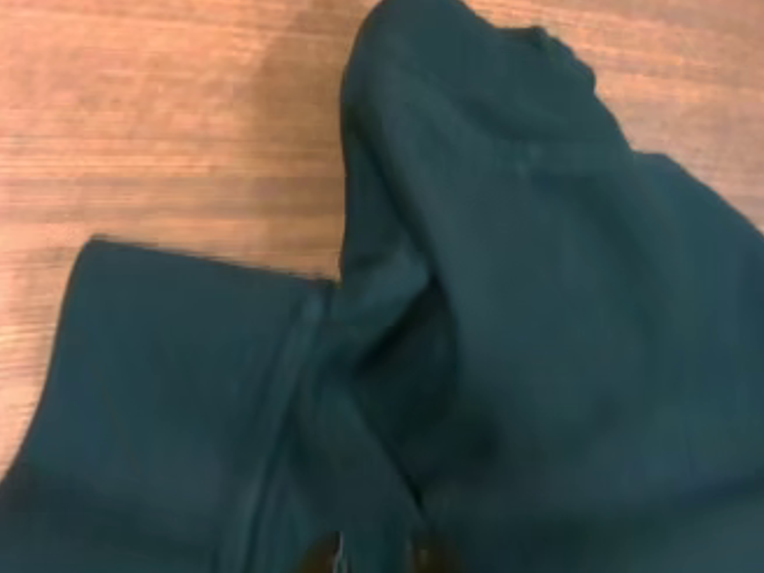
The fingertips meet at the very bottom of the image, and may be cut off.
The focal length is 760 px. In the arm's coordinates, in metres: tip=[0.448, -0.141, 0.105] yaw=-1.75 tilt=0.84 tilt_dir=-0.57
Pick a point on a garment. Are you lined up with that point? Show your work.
Garment: pixel (751, 464)
Spot straight below the gripper: (206, 547)
Offset right in the image ~ 0.204 m
Offset up in the image ~ 0.030 m
Image right, in the arm's axes = (cos(yaw), sin(yaw)) = (cos(-1.75), sin(-1.75)) = (-0.178, -0.984)
Image up, in the arm's axes = (-sin(yaw), cos(yaw)) = (0.984, -0.178)
Move = offset right * image right + offset up * image up = 0.204 * (-0.178, -0.984) + 0.030 * (0.984, -0.178) = (-0.007, -0.206) m
Goal = tip + move = (0.448, -0.141) + (-0.007, -0.206) = (0.441, -0.347) m
Distance to move = sqrt((-0.007)**2 + (-0.206)**2) = 0.206 m
Lined up (within 0.02 m)? 0.206 >= 0.02, so no
